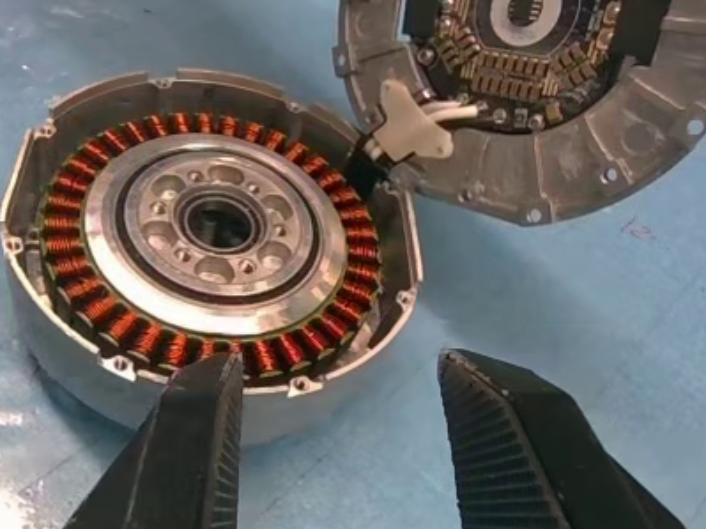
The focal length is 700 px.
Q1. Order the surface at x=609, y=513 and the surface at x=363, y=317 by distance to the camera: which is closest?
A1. surface at x=609, y=513

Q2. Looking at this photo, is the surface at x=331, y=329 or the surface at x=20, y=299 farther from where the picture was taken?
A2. surface at x=331, y=329

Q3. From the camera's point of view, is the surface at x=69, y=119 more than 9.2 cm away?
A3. yes

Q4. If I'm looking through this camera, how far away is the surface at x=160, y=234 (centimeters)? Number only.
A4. 15.4

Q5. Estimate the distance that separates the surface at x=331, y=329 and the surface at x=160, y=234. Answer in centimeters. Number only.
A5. 4.4

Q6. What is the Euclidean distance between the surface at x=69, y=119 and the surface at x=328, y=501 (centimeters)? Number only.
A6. 10.8

